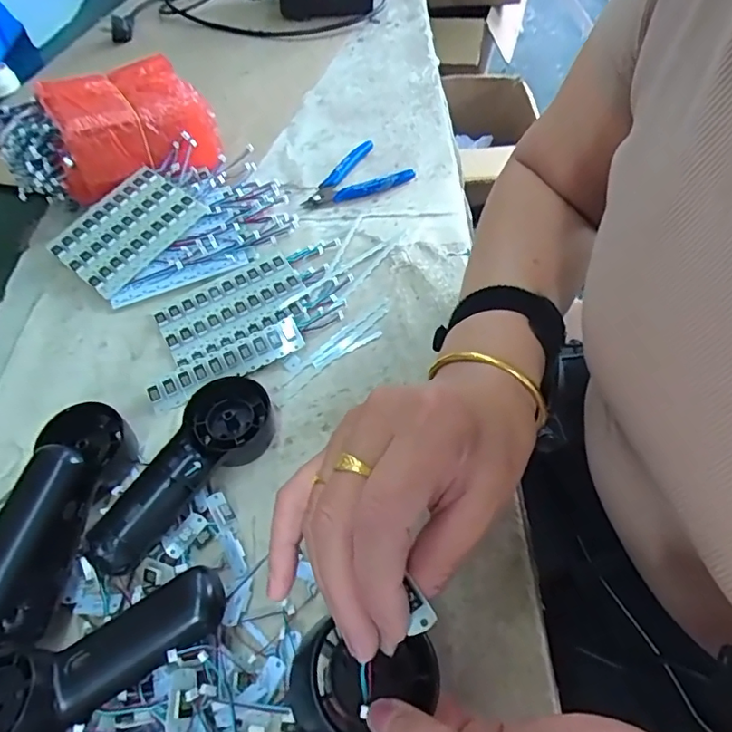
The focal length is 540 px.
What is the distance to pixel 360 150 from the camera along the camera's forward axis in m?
0.591

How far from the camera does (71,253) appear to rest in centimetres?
51.1

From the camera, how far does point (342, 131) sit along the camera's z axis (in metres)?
0.625

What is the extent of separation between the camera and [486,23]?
1.766 m

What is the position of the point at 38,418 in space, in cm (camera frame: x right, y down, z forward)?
(-25.5, 4.1, 41.8)

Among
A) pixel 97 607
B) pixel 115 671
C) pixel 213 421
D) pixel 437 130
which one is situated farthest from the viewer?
pixel 437 130

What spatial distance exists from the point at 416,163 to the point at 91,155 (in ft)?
1.073

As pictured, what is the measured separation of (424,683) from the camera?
22.8 centimetres

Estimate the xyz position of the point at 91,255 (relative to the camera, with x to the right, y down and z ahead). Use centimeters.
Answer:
(-25.8, -10.3, 50.5)

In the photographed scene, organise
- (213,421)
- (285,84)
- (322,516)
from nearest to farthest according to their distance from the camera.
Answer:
(322,516)
(213,421)
(285,84)

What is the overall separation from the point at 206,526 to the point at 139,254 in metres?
0.278

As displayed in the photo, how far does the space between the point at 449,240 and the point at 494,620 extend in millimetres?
336

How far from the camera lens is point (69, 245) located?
0.514 m

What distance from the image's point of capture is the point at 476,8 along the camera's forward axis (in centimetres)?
173.5

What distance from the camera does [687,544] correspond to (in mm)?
297

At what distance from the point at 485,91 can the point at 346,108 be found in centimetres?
105.4

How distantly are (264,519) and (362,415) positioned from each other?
0.177m

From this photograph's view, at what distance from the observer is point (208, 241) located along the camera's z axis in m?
0.509

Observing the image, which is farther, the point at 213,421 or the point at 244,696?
the point at 213,421

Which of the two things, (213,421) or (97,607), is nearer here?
(97,607)

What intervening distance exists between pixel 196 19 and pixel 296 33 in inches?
6.85

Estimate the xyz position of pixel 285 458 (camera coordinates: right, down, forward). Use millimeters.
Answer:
(-58, 68, 392)

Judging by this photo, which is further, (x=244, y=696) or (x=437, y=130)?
(x=437, y=130)
